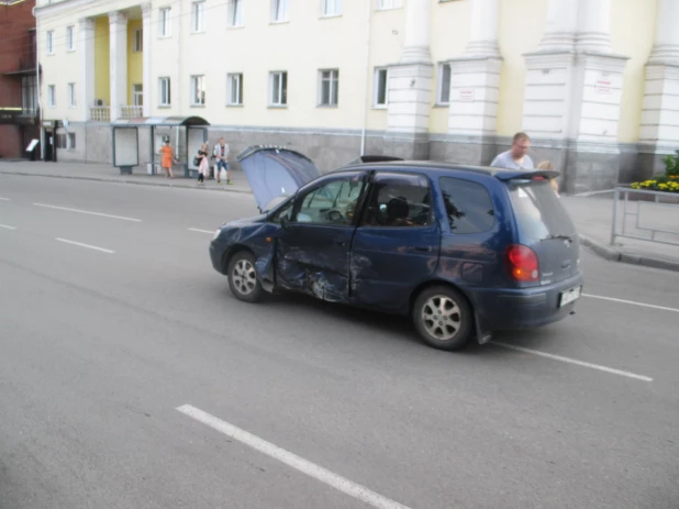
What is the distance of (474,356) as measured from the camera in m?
6.09

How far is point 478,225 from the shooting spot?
601 centimetres

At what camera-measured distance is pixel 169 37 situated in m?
37.4

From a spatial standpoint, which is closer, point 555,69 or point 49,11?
point 555,69

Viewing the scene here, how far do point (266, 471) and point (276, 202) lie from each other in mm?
4666

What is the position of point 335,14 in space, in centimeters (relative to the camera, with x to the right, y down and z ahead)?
(-16, -1003, 2872)

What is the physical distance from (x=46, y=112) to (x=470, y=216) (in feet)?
163

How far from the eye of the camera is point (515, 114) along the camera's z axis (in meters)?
23.1

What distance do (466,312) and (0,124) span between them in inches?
2143

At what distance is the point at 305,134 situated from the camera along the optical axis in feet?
100.0

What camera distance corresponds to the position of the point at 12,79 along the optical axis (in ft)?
174

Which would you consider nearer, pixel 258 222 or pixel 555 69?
pixel 258 222

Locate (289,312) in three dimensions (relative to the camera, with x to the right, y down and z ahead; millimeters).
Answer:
(-543, 633, 7453)

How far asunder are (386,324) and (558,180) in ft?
51.3

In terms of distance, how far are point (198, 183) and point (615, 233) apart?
58.8 feet

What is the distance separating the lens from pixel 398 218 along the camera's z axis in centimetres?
650

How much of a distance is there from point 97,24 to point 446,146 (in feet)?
100

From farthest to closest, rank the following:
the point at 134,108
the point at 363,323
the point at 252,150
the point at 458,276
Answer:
the point at 134,108 → the point at 252,150 → the point at 363,323 → the point at 458,276

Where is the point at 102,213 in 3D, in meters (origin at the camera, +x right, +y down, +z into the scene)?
(-5.71, -0.98, 16.55)

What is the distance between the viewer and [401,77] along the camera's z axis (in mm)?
25562

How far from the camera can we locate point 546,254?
604 cm

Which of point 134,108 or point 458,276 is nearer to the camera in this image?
point 458,276

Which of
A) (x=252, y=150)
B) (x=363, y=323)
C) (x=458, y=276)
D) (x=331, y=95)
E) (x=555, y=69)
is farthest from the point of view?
(x=331, y=95)
